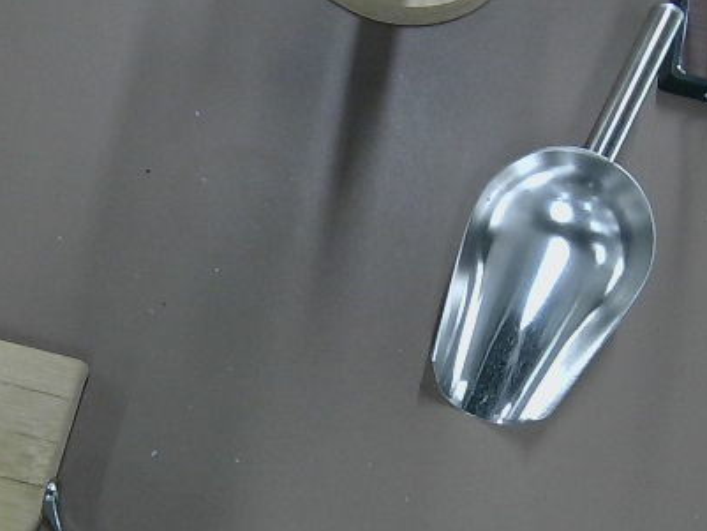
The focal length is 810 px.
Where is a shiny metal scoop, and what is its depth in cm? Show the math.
Position in the image: (550, 272)
Endpoints: (507, 167), (651, 263)
Size in the image = √((651 − 507)² + (263 − 167)²) = 173 px
Physical size ≈ 8.9 cm
Distance from the camera = focal length × physical size ÷ size in the image = 810 × 8.9 ÷ 173 = 41.7 cm
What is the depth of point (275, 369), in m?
0.438
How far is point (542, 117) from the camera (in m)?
0.479
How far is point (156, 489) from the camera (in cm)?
42.1
